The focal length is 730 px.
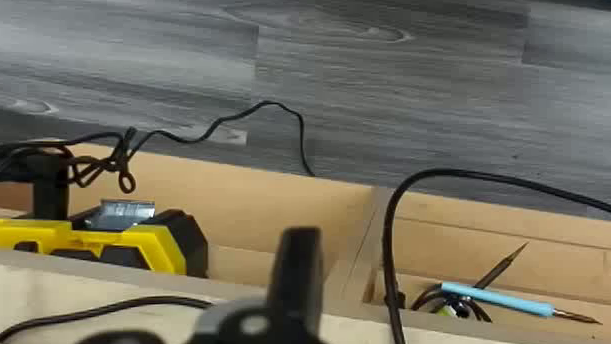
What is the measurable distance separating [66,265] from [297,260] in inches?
16.57

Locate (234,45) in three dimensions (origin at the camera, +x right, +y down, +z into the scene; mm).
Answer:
(-143, -261, 1542)

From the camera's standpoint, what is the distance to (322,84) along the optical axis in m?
1.521

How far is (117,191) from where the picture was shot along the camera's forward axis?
0.940m

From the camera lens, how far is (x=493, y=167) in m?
1.482

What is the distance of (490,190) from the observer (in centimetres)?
148.2

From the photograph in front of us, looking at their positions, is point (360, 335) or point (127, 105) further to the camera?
point (127, 105)

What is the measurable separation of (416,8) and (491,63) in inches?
7.42

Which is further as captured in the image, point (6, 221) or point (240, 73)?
point (240, 73)

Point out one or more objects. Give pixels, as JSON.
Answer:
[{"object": "black cord", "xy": [453, 171]}]

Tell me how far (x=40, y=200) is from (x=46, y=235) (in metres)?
0.053

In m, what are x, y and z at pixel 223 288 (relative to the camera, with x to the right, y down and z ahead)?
(-0.055, 0.080, 0.512)

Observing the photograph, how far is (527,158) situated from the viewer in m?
1.469

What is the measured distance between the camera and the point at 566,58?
4.713 feet

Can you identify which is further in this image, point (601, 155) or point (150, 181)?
point (601, 155)

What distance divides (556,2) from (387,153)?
0.456 meters

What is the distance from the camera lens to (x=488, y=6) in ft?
4.760

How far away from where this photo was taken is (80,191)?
885mm
